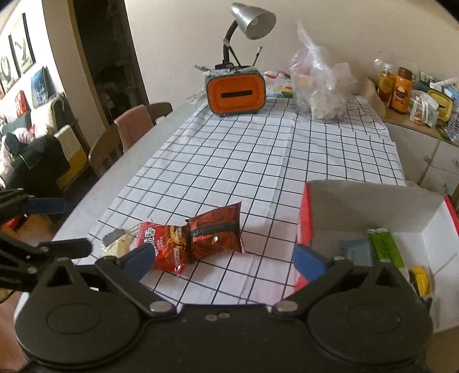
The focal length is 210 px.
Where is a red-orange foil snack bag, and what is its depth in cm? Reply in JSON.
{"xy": [214, 231], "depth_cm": 31.6}
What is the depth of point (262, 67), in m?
0.917
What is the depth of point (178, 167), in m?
0.516
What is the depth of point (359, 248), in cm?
27.9
